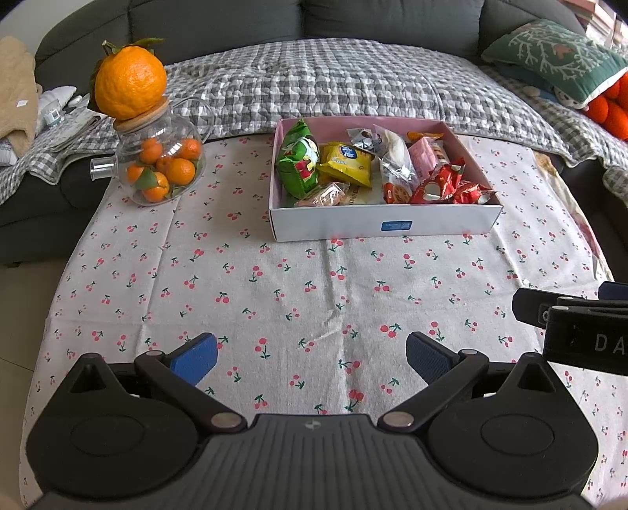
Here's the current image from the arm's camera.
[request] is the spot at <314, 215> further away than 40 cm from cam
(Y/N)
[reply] N
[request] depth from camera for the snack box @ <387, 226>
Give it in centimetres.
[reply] 28.9 cm
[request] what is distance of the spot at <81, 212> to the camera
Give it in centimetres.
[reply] 51.8 cm
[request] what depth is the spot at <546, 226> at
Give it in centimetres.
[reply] 31.1 cm
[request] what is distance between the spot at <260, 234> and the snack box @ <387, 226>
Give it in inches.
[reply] 5.4 in
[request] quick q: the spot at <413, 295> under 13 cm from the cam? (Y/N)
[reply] N
